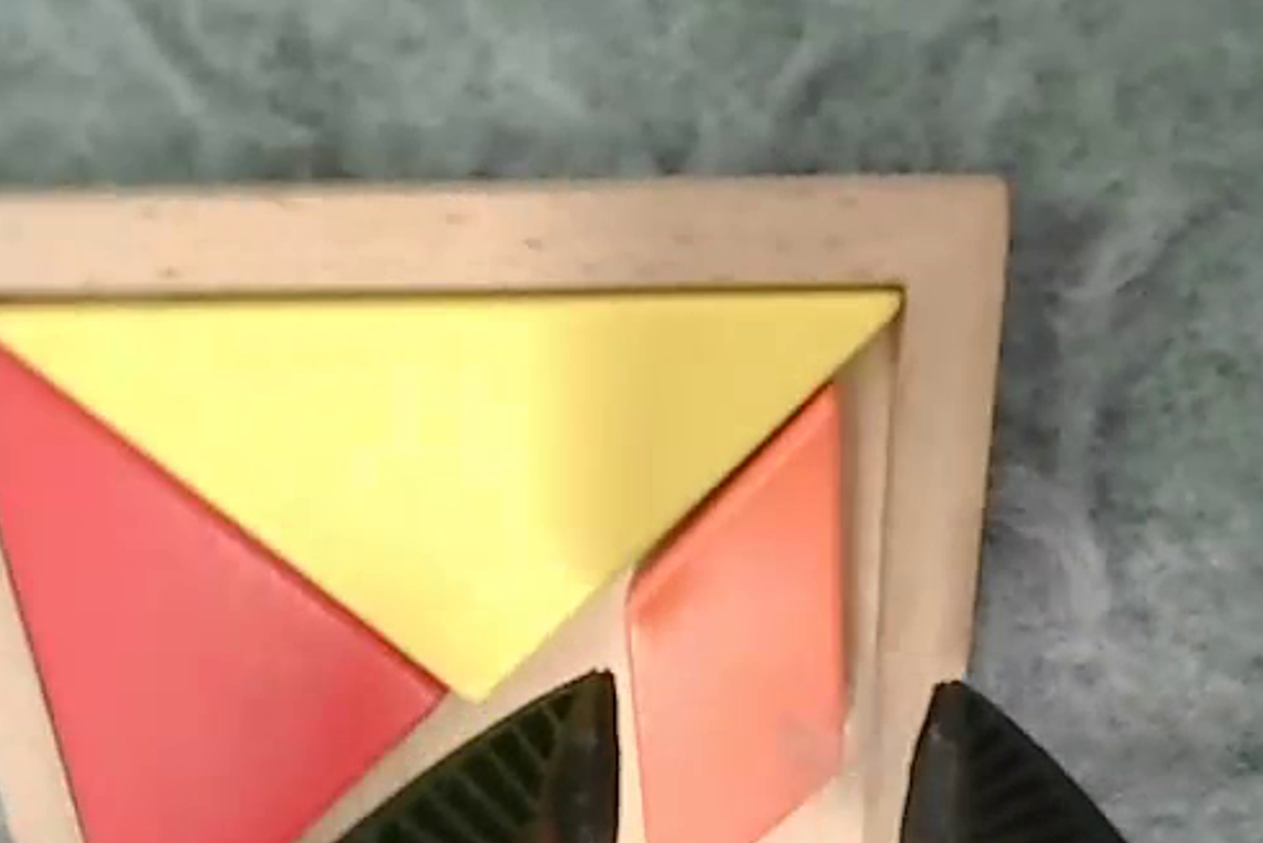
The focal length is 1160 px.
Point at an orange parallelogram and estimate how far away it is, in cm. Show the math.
Position in the image: (746, 620)
Opposite edges: (630, 654), (842, 650)
Apparent size = √((842 - 630)² + (654 - 650)²) = 212 px
True size ≈ 2.4 cm
Depth = focal length × true size / apparent size = 1160 × 2.4 / 212 = 13.1 cm
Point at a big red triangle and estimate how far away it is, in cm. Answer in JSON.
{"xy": [155, 687], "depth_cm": 13.6}
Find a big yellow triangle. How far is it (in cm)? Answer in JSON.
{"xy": [439, 439], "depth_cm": 12.4}
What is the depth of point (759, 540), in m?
0.128
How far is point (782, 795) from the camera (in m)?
0.143
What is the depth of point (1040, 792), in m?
0.109
